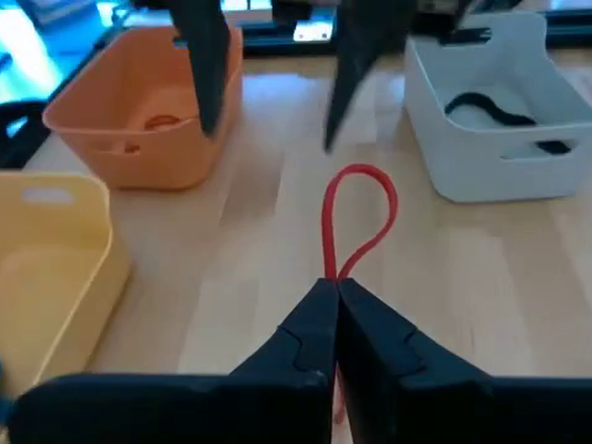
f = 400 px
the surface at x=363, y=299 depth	0.089m
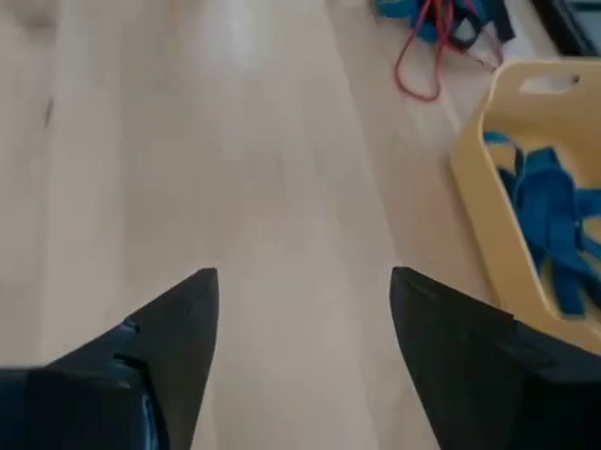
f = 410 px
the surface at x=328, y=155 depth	0.319m
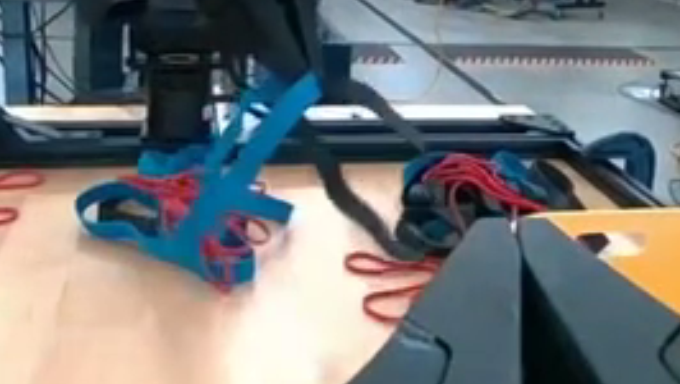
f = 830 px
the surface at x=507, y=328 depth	0.075m
